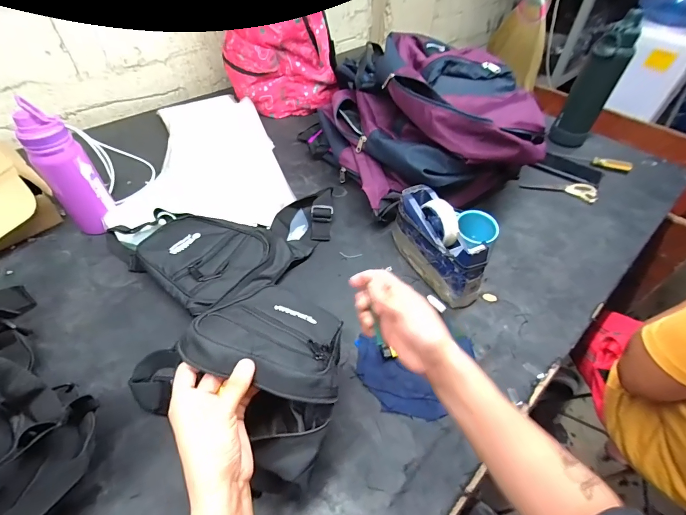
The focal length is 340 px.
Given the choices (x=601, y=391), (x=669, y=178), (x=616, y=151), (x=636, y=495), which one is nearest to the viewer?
(x=601, y=391)

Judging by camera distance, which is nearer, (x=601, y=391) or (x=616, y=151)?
(x=601, y=391)

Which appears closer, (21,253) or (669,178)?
(21,253)

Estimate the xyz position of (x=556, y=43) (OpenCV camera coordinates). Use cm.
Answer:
(114.3, -114.7, 182.9)

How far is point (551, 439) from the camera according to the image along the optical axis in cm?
32.6

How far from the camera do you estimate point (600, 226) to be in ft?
2.366

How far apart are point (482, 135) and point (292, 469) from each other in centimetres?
58.2

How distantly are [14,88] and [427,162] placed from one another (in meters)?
1.031

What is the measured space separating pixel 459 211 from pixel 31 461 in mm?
682

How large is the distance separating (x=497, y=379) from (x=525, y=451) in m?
0.201

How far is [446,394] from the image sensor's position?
342mm

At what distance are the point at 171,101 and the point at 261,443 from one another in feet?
3.608

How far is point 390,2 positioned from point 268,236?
1188mm

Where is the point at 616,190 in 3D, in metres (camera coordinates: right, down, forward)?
(0.645, -0.158, 0.804)

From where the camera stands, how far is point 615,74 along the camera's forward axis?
0.810m

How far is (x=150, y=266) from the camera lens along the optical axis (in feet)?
1.926

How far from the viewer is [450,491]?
411 millimetres

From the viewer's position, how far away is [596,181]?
2.764ft

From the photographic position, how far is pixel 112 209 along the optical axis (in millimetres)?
691

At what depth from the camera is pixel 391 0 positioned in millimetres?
1292

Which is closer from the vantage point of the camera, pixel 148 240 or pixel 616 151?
pixel 148 240

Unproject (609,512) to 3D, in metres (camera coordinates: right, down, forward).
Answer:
(0.220, 0.211, 0.282)

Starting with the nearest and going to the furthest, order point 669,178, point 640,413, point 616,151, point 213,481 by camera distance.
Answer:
point 213,481 < point 640,413 < point 669,178 < point 616,151
